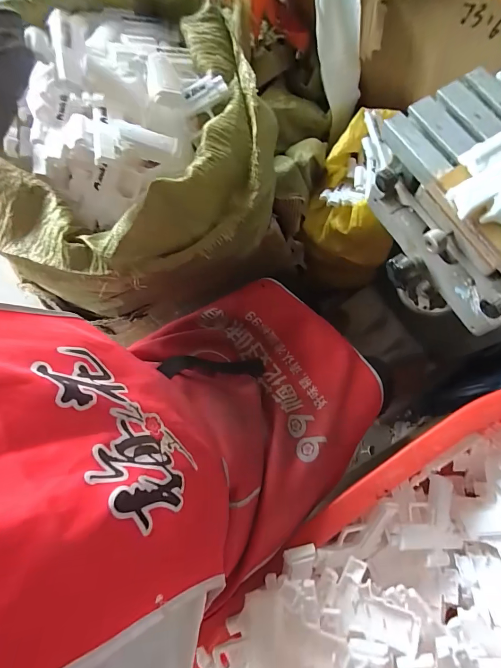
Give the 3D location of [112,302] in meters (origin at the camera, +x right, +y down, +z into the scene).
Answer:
(-0.233, -0.058, 0.622)

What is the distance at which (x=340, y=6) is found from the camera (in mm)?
579

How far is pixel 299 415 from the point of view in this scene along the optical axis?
0.52 metres

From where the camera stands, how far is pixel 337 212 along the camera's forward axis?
2.377ft

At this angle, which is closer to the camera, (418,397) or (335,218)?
(335,218)

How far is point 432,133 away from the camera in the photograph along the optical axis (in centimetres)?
29.5

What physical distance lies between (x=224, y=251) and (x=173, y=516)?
484 millimetres

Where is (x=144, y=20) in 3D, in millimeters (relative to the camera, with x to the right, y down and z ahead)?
(-150, -461, 509)

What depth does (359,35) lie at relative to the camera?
1.991ft

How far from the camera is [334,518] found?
1.558 ft

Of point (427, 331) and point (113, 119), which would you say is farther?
point (427, 331)

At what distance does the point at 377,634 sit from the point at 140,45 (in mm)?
839

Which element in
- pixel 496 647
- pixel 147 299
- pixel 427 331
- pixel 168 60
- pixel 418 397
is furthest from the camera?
pixel 418 397

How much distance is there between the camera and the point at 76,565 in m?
0.18

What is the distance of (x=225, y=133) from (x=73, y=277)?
289mm

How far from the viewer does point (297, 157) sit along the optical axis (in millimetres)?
747

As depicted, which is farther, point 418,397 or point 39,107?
point 418,397

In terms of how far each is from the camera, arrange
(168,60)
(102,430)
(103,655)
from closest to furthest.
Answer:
1. (103,655)
2. (102,430)
3. (168,60)

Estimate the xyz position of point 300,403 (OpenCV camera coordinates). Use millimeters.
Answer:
(83, 108, 530)

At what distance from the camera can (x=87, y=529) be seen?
18.5 centimetres

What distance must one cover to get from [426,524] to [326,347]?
312mm

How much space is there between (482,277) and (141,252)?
1.237 ft

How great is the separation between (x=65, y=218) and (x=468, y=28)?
649 mm
